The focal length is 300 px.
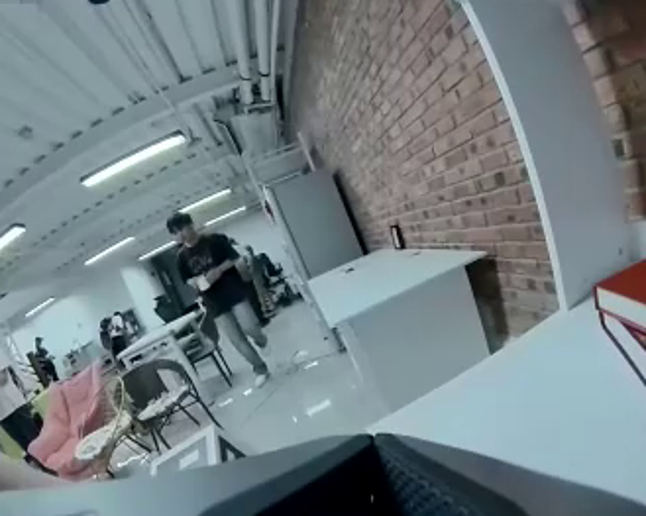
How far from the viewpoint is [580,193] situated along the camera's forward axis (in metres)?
0.352

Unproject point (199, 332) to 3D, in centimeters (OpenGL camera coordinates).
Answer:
(-115.7, -66.5, -265.1)

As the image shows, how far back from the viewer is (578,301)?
1.172ft

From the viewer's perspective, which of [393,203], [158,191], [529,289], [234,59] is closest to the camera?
[529,289]

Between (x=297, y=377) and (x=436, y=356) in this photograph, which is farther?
(x=297, y=377)

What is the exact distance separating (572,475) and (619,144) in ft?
1.968

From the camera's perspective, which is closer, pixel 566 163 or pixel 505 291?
pixel 566 163

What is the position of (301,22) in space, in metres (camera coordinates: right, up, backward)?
(-0.194, 1.564, -1.746)

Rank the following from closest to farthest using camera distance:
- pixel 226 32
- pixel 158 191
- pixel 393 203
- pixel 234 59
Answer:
pixel 393 203 → pixel 226 32 → pixel 234 59 → pixel 158 191

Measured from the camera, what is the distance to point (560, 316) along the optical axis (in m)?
0.354

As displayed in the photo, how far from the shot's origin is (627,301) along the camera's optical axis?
203mm

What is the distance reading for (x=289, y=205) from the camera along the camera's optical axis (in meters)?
2.293

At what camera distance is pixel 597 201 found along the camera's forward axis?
35.8 centimetres

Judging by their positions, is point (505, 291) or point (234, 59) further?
point (234, 59)

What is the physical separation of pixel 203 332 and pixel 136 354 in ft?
2.027

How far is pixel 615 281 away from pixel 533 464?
230 millimetres

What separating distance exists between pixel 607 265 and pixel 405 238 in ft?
4.093

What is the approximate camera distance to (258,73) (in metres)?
2.353

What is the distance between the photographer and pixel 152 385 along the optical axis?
1967 mm

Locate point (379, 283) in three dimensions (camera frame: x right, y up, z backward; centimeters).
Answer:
(21.9, -9.8, -112.7)

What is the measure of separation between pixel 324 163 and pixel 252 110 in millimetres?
1095

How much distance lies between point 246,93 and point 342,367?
8.249ft

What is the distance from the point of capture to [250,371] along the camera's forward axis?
2.746 m
